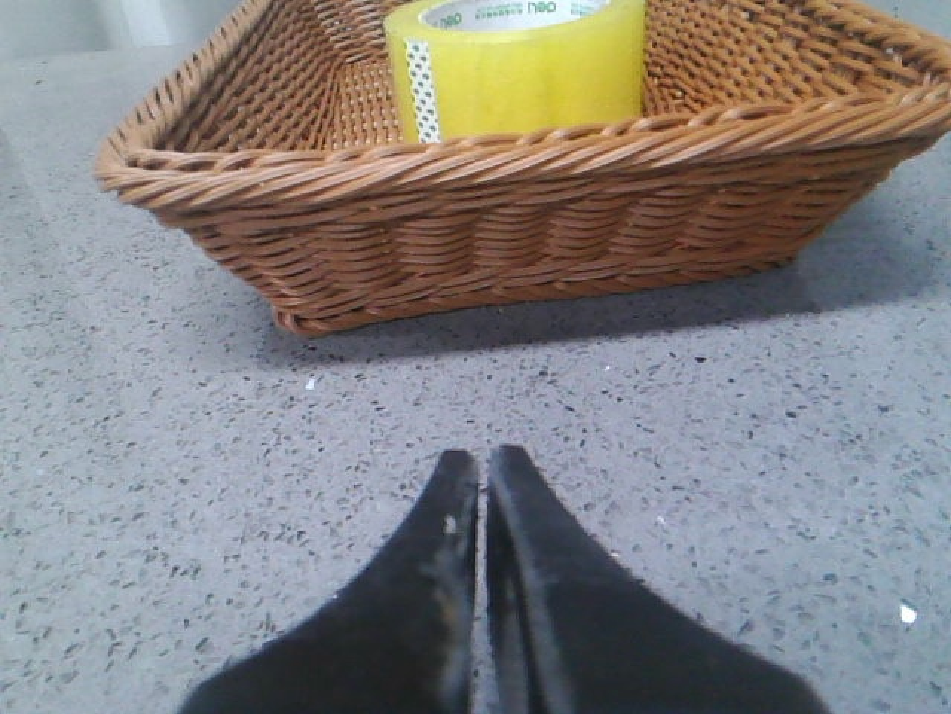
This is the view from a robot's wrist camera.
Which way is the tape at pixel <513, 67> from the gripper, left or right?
right

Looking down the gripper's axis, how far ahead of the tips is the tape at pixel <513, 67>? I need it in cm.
19.2

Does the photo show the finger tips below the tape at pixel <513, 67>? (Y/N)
Y.

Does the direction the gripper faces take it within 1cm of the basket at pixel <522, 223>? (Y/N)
N.

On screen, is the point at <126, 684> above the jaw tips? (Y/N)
N.

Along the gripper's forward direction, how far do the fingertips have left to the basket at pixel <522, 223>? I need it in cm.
9.8

